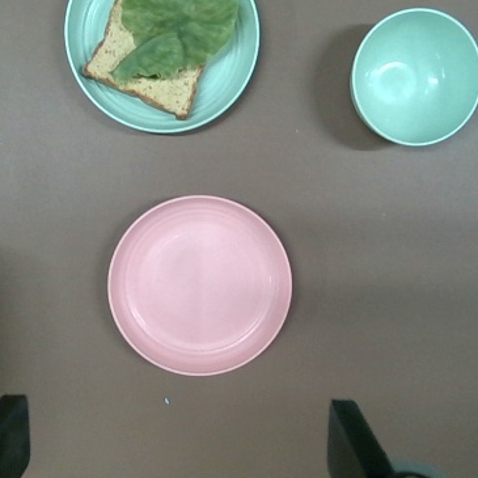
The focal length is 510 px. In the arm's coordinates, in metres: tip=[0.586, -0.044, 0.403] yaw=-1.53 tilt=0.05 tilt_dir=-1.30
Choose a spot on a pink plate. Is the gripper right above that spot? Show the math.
Pink plate: pixel (201, 280)
Spot straight below the gripper: (186, 263)
Offset right in the image: about 0.015 m
Offset up in the image: about -0.020 m
Image right, in the arm's axes = (cos(yaw), sin(yaw)) = (cos(-1.53), sin(-1.53)) = (0.041, -0.999)
Image up, in the arm's axes = (-sin(yaw), cos(yaw)) = (0.999, 0.041)
Move = offset right * image right + offset up * image up = 0.015 * (0.041, -0.999) + (-0.020) * (0.999, 0.041) = (-0.019, -0.016) m
New position = tip + move = (0.586, -0.044) + (-0.019, -0.016) = (0.567, -0.060) m
Distance to move = sqrt((-0.019)^2 + (-0.016)^2) = 0.025 m
Lined up (within 0.02 m)? 0.025 >= 0.02, so no
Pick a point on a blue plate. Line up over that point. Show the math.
Blue plate: pixel (227, 75)
Spot straight below the gripper: (186, 263)
Offset right in the image: about 0.048 m
Offset up in the image: about 0.202 m
Image right, in the arm's axes = (cos(yaw), sin(yaw)) = (cos(-1.53), sin(-1.53)) = (0.041, -0.999)
Image up, in the arm's axes = (-sin(yaw), cos(yaw)) = (0.999, 0.041)
Move = offset right * image right + offset up * image up = 0.048 * (0.041, -0.999) + 0.202 * (0.999, 0.041) = (0.204, -0.040) m
New position = tip + move = (0.586, -0.044) + (0.204, -0.040) = (0.790, -0.084) m
Distance to move = sqrt(0.204^2 + (-0.040)^2) = 0.208 m
Lined up before moving (within 0.02 m)? 0.208 >= 0.02, so no
